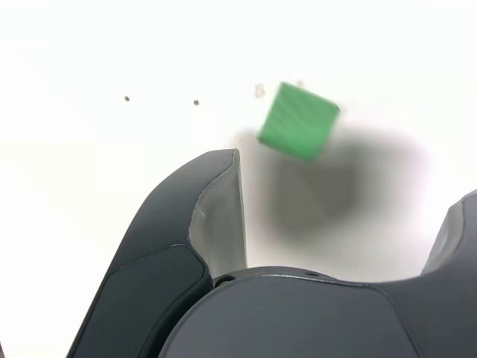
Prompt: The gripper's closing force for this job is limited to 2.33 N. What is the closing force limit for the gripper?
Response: 2.33 N

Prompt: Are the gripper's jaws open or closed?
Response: The gripper's jaws are open, with a wide gap between them.

Prompt: Quick one: is the green cube at (298, 121) under 10 centimetres wide? (Y/N)
Response: Y

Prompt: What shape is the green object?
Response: It is a cube-like block with roughly square faces.

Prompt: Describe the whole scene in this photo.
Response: A dark grey gripper reaches in from the bottom of the view over a plain, bright white surface. A slightly blurry green block sits ahead of it with a soft grey shadow beside it. A few small dark specks and faint marks dot the surface.

